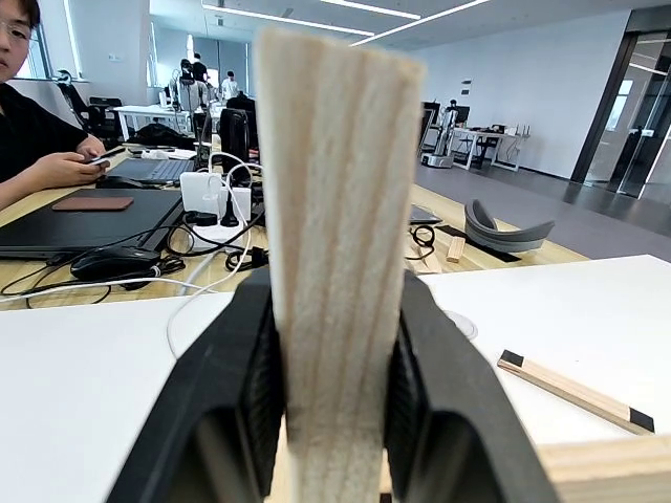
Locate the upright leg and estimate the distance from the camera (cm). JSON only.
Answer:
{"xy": [336, 157], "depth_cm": 5.1}

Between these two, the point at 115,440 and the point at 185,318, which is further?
the point at 185,318

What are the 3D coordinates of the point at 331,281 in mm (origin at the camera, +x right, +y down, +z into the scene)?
(0, 4, 60)

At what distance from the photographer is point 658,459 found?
9.4 cm

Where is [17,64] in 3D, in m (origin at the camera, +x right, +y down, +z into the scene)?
(-0.704, -0.435, 0.682)

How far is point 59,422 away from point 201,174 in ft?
1.528

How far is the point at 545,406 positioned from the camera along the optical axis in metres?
0.312

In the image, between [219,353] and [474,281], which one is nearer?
[219,353]

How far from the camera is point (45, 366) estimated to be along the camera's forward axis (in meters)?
0.291

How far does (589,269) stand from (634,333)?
217 mm

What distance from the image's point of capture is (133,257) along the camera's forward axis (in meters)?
0.445

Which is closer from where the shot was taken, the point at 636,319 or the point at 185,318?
the point at 185,318

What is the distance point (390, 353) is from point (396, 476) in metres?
0.025

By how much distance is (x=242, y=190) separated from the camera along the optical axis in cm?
61.6

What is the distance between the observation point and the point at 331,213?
5.5 cm

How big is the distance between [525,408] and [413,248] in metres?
0.377

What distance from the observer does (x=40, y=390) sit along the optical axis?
0.268 m

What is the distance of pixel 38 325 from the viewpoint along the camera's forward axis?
0.340m
